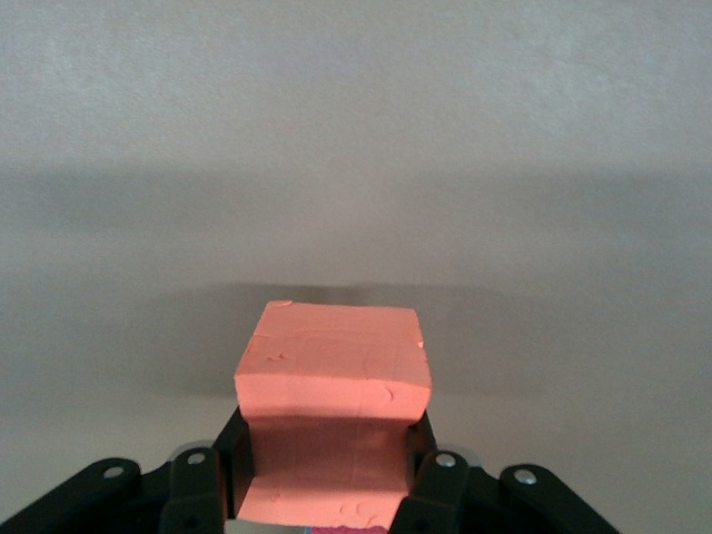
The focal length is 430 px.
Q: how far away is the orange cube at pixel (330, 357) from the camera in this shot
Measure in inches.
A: about 5.4 inches
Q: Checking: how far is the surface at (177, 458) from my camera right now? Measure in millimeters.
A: about 116 millimeters
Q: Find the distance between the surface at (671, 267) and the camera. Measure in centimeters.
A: about 23.4 centimeters
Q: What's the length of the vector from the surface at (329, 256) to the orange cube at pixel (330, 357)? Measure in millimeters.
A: about 100 millimeters
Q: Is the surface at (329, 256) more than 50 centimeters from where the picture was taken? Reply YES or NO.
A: NO
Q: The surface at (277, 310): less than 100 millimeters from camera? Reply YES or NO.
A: NO
